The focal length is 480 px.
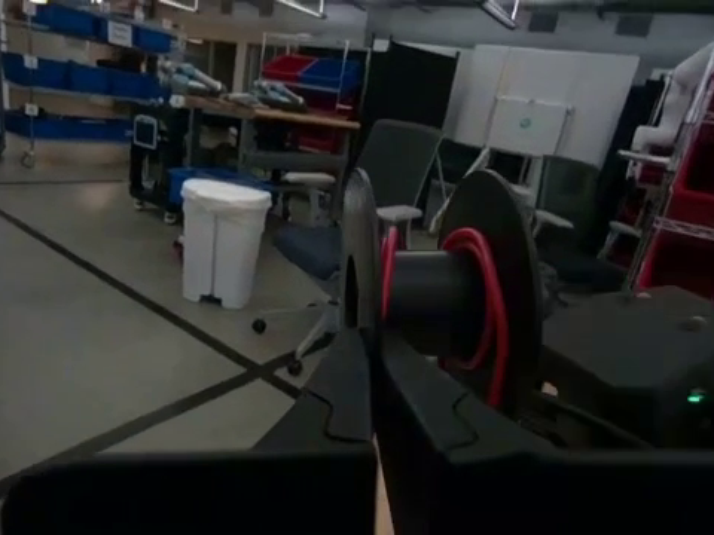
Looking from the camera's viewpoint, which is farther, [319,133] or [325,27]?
[325,27]

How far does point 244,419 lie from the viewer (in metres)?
1.680

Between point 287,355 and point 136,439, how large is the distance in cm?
79.6

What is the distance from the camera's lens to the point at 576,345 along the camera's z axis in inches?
8.12

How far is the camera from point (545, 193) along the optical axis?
3.214 metres

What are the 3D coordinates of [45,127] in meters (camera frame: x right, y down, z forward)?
(-3.263, -1.472, 4.849)

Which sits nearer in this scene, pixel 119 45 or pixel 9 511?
pixel 9 511

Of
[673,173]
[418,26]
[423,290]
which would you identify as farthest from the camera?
[418,26]

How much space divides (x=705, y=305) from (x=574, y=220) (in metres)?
3.083

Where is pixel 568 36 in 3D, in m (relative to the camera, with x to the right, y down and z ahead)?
(2.143, -2.346, 4.972)

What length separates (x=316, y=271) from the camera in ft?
6.517

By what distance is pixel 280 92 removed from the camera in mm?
3757

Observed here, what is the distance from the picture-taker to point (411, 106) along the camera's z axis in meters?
4.740

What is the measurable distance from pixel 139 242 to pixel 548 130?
3593 millimetres

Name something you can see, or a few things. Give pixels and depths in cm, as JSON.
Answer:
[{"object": "dark spool", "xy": [451, 290], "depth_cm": 12.8}]

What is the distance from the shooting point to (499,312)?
12.3 centimetres

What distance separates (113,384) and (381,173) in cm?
140.0

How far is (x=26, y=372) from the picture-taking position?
1704 millimetres
